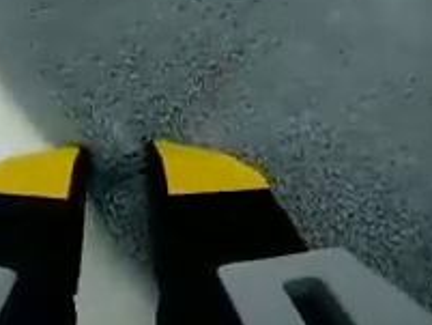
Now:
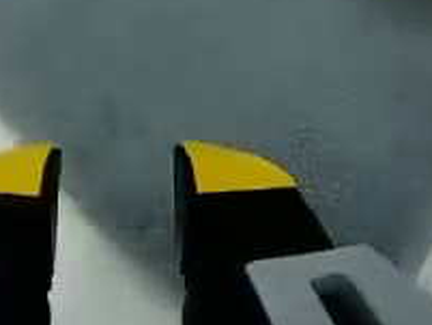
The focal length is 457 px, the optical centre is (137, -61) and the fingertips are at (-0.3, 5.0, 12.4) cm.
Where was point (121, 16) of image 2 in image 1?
out of view
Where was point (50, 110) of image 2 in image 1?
[46, 63]
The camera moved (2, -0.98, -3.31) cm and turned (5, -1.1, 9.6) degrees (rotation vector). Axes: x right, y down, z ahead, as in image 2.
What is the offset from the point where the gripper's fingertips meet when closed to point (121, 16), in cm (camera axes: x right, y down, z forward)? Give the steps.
Match in image 1: out of view, so can't triangulate
Depth by eye ≈ 21.1 cm
Right of the camera = (x - centre x) * depth / focal length = (121 - 137) * 21.1 / 457 = -0.7 cm
Down from the camera = (y - centre y) * depth / focal length = (16 - (-61)) * 21.1 / 457 = 3.6 cm
From the fingertips = (right, down, depth) - fingertips = (-0.7, 3.6, 21.1) - (-0.3, 5.0, 12.4) = (-0.4, -1.4, 8.7) cm
Would closing now pinch that exact spot? no
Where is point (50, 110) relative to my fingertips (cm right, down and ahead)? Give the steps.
Match in image 1: (46, 63)
Lens distortion: too large to triangulate
Depth by eye ≈ 17.6 cm
Right of the camera ≈ -3.6 cm
Down from the camera ≈ 7.0 cm
From the fingertips = (right, down, depth) - fingertips = (-3.6, 7.0, 17.6) - (-0.3, 5.0, 12.4) = (-3.3, 2.0, 5.2) cm
Would closing now pinch that exact spot? no
